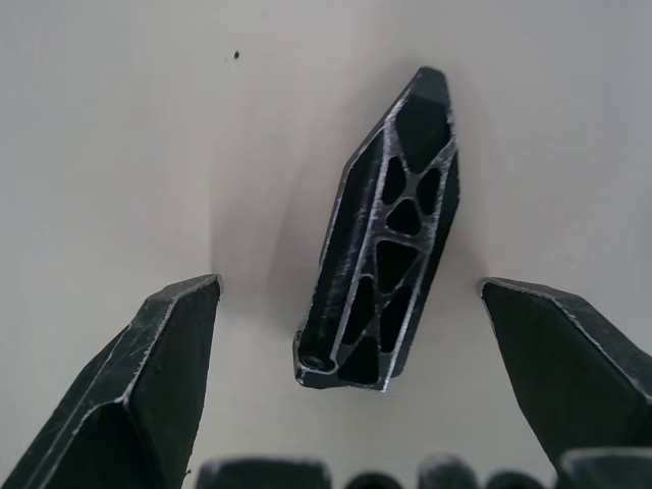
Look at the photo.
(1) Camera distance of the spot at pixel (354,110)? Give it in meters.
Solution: about 0.09 meters
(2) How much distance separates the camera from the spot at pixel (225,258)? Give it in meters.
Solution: about 0.10 meters
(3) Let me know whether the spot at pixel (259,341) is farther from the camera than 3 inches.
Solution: yep
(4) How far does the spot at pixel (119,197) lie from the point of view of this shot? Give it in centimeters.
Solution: about 10 centimeters
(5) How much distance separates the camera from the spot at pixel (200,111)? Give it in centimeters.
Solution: about 10 centimeters
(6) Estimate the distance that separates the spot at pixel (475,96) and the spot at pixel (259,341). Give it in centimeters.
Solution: about 8 centimeters
